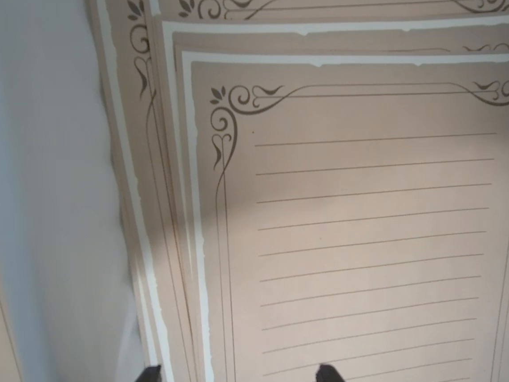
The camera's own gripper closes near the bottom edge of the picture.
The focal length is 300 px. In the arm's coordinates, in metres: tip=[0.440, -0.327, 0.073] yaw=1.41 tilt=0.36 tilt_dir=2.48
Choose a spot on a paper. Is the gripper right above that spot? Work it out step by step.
Paper: at (370, 167)
Going straight down, the gripper lands at: (220, 306)
Offset right in the picture ~ 0.073 m
Offset up in the picture ~ 0.061 m
Picture right, in the arm's axes = (cos(yaw), sin(yaw)) = (cos(1.41), sin(1.41)) = (0.160, 0.987)
Picture up, in the arm's axes = (-sin(yaw), cos(yaw)) = (-0.987, 0.160)
Move = offset right * picture right + offset up * picture up = 0.073 * (0.160, 0.987) + 0.061 * (-0.987, 0.160) = (-0.049, 0.082) m
Goal = tip + move = (0.440, -0.327) + (-0.049, 0.082) = (0.391, -0.245) m
Distance to move = sqrt((-0.049)**2 + 0.082**2) = 0.096 m
Lined up (within 0.02 m)? 0.096 >= 0.02, so no
